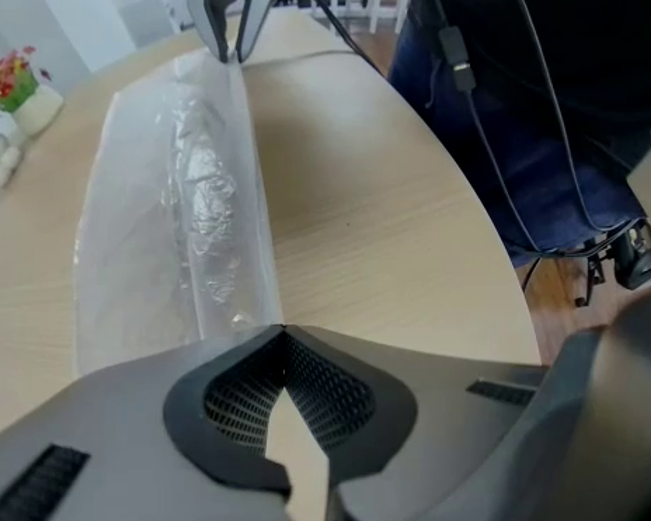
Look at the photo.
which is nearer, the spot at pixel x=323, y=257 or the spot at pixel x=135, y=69 the spot at pixel x=323, y=257
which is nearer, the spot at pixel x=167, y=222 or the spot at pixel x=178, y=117 the spot at pixel x=167, y=222
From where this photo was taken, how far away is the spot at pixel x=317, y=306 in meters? roughly 0.118 meters
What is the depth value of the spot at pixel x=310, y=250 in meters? roughly 0.126 meters
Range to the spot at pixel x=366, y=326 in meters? roughly 0.117 meters
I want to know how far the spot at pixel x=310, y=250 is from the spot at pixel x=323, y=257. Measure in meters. roughly 0.009 meters
